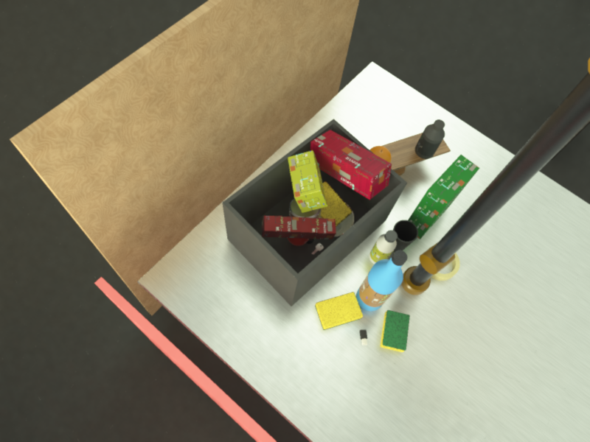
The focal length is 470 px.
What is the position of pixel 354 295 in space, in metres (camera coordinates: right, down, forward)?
(0.157, 0.198, 1.249)

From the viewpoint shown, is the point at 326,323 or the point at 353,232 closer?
the point at 353,232

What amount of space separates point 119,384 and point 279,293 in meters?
0.844

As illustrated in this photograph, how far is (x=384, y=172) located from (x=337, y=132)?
200 mm

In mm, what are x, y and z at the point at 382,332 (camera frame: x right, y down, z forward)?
(227, 290, 1230)

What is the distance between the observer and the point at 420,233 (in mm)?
1338

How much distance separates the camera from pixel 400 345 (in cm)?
119.7

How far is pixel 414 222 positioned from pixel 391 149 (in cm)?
22.8

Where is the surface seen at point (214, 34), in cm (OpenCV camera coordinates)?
(-17.5, -40.8, 103.3)

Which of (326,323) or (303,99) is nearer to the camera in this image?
(326,323)

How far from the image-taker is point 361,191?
1.166 meters

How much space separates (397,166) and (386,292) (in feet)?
1.374

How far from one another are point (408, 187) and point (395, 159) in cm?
11.3

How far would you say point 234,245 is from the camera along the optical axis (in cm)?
130.6

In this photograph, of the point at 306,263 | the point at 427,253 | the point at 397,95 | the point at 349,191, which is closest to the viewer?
the point at 427,253

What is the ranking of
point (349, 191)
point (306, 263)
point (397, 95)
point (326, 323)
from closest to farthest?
point (326, 323) < point (306, 263) < point (349, 191) < point (397, 95)

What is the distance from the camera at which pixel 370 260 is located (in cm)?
132.1

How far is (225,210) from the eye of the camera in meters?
1.145

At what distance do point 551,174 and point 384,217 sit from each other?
1348 millimetres

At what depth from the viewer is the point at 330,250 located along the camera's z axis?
1089mm

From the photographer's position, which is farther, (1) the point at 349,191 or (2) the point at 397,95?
(2) the point at 397,95

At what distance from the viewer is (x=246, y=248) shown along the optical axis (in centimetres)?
122.1

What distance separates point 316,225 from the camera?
1.204 m
